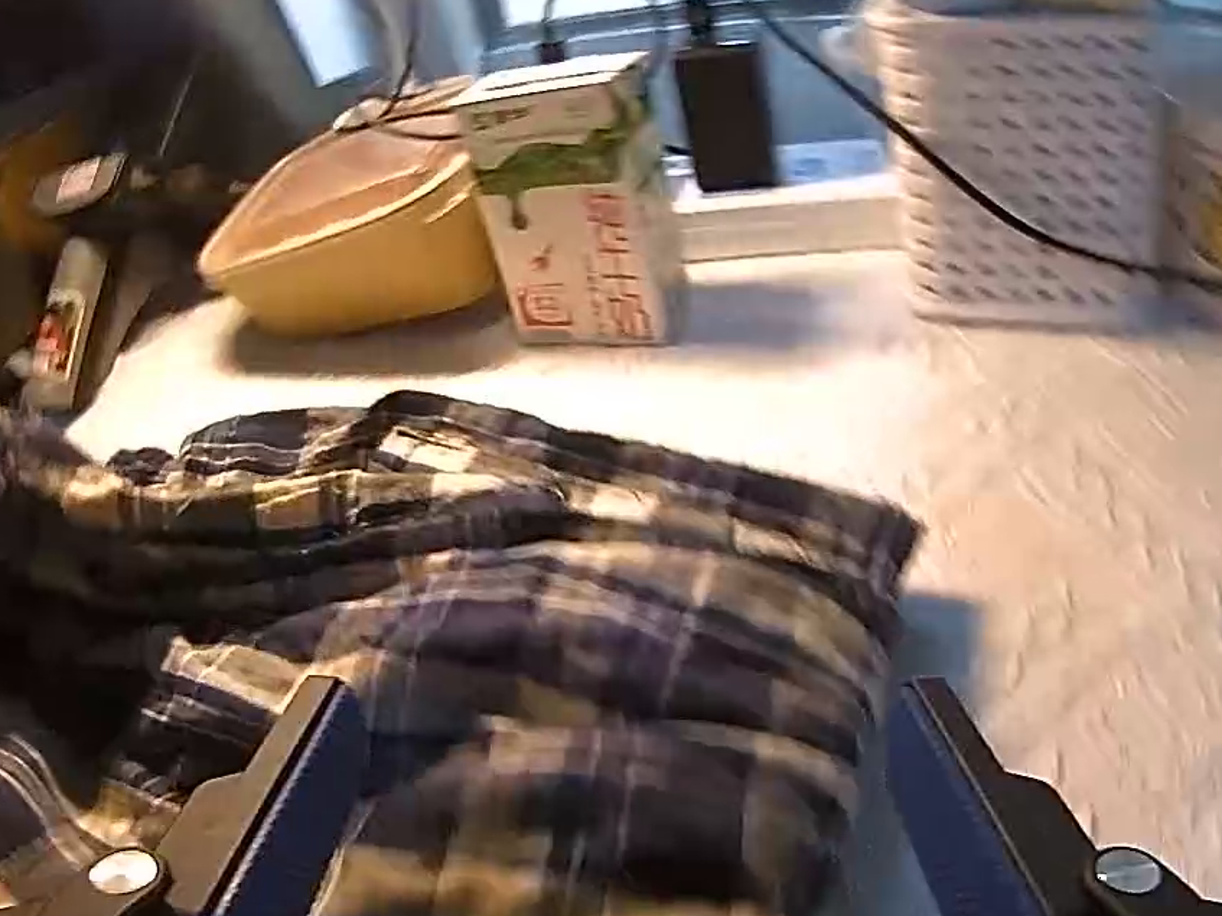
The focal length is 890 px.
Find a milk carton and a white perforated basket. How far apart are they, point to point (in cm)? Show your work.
Milk carton: at (564, 142), depth ≈ 29.9 cm
White perforated basket: at (1046, 110), depth ≈ 24.4 cm
Offset in the image plane ≈ 15.5 cm
Depth offset = 29.9 − 24.4 = 5.5 cm
Distance = √(offset in the image plane² + depth offset²) = √(15.5² + 5.5²) = 16.4 cm
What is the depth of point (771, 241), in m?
0.372
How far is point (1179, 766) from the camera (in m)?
0.160
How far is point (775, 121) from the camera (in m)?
0.361
